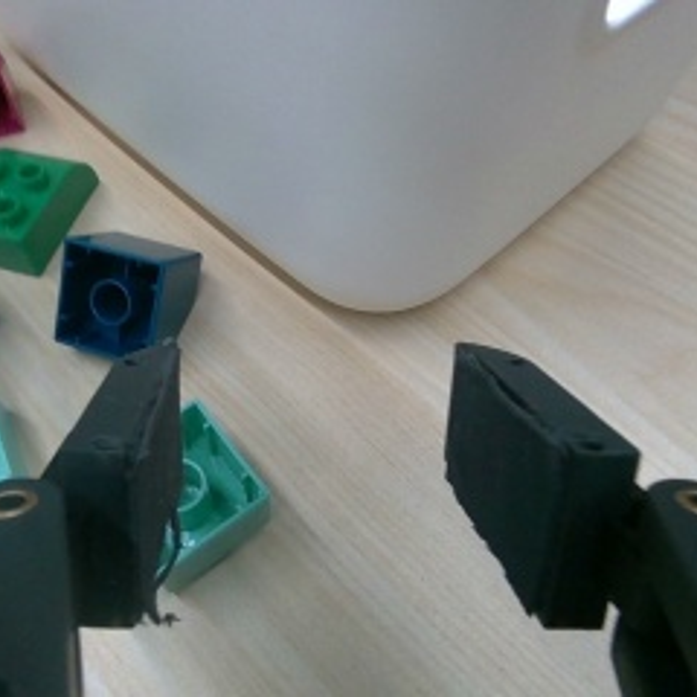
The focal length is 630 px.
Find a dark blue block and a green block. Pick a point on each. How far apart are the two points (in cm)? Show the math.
Dark blue block: at (132, 277), depth ≈ 18.2 cm
Green block: at (10, 210), depth ≈ 20.0 cm
Gap in the image plane ≈ 4.9 cm
Depth gap = 20.0 − 18.2 = 1.8 cm
Total distance = √(gap in the image plane² + depth gap²) = √(4.9² + 1.8²) = 5.2 cm
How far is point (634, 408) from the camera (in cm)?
17.7
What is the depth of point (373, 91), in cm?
12.4
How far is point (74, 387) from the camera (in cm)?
18.7
